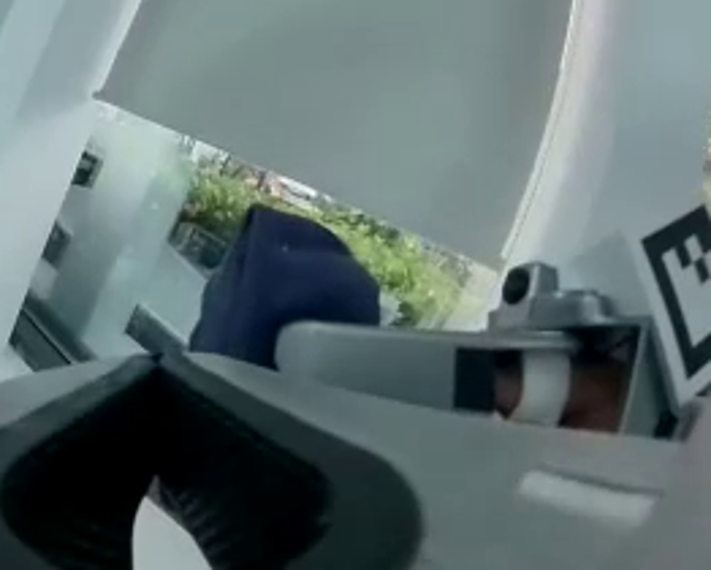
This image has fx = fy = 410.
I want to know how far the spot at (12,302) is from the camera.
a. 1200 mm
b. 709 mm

b. 709 mm

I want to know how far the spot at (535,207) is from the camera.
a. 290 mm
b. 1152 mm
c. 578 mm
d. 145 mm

c. 578 mm

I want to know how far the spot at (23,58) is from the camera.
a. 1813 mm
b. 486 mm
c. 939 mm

b. 486 mm

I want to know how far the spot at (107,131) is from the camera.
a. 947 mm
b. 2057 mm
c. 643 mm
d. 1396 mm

a. 947 mm

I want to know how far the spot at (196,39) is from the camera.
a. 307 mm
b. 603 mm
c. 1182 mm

b. 603 mm

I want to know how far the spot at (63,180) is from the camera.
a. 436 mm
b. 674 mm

b. 674 mm

